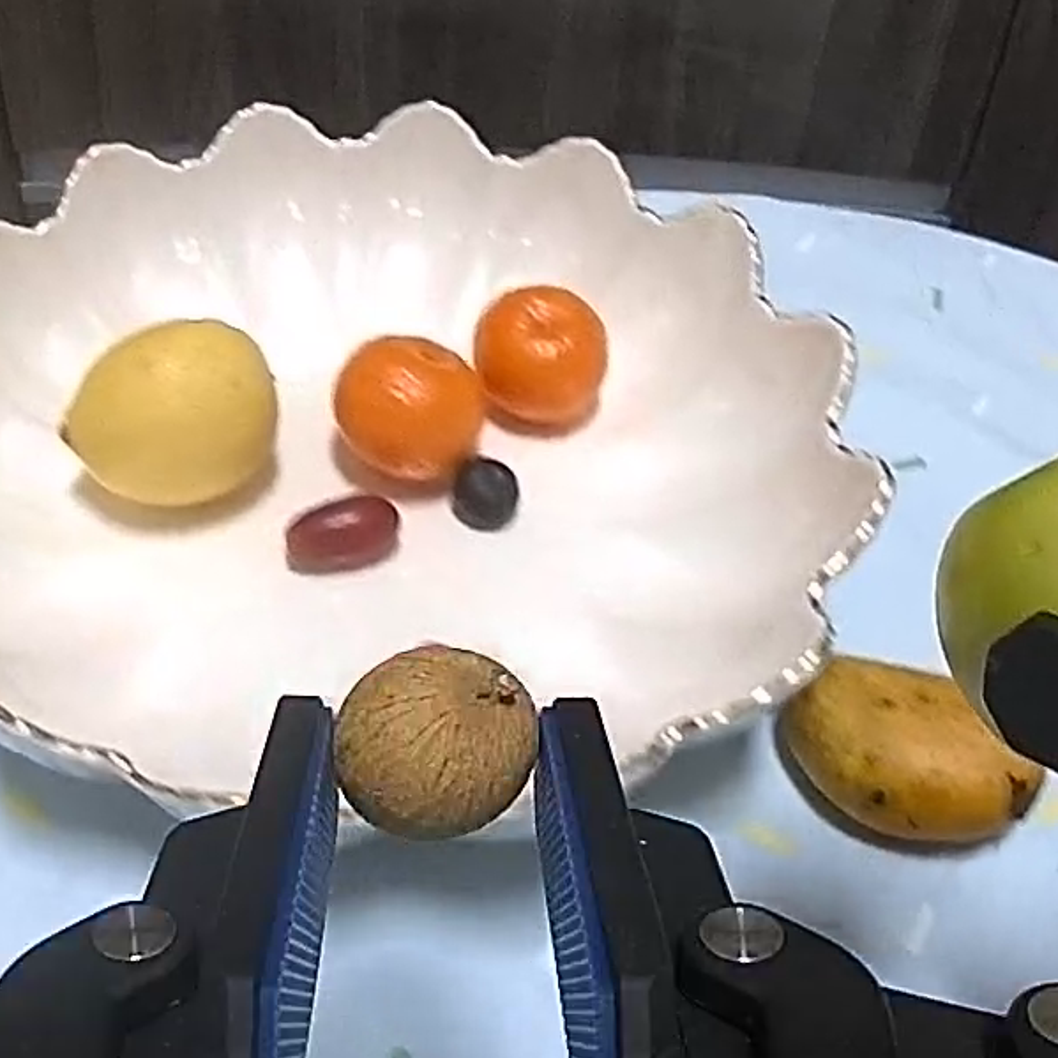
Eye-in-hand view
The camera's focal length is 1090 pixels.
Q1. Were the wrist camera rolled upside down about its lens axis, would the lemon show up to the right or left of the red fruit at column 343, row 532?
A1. right

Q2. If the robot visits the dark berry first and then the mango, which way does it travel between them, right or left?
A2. right

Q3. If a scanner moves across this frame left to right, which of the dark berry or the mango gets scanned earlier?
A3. the dark berry

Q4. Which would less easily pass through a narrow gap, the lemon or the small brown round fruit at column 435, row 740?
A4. the lemon

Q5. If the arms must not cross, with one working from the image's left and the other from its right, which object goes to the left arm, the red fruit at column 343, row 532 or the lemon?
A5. the lemon

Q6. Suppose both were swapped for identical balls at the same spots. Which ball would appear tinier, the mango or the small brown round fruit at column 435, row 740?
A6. the mango

